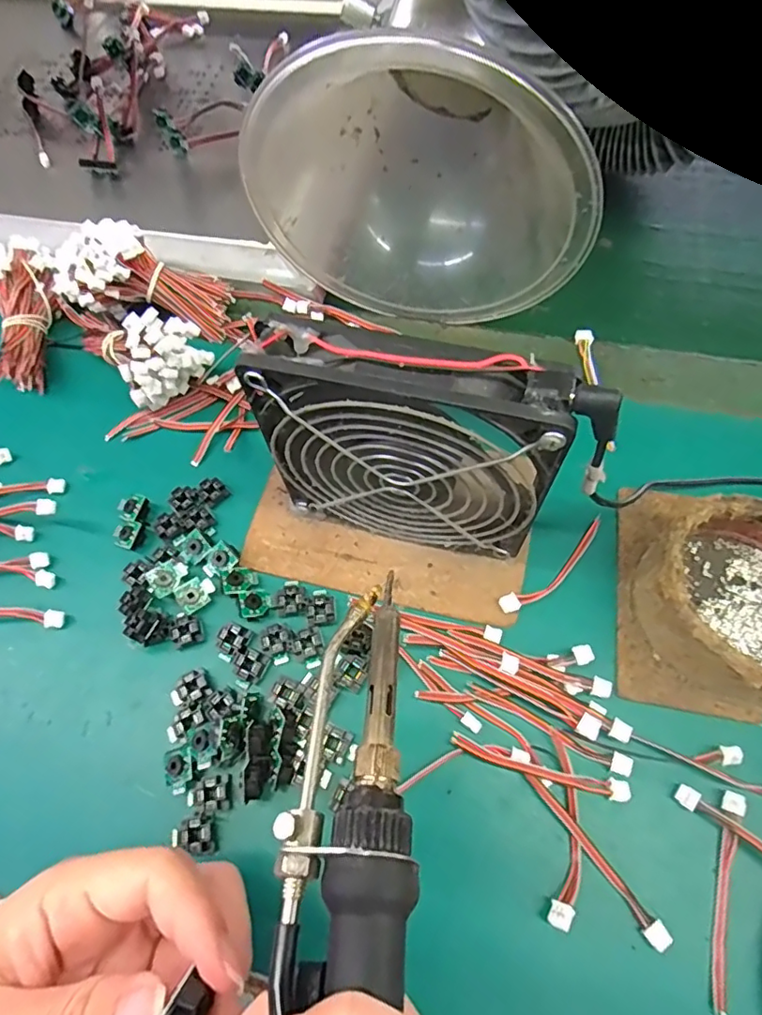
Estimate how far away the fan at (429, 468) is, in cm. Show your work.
Edge pixels: (235, 369), (614, 438)
Real size: about 16.6 cm
Apparent size = sqrt((614 - 235)^2 + (438 - 369)^2) = 385 px
Focal length: about 550 px
Distance from the camera = focal length * real size / apparent size = 550 * 16.6 / 385 = 23.7 cm
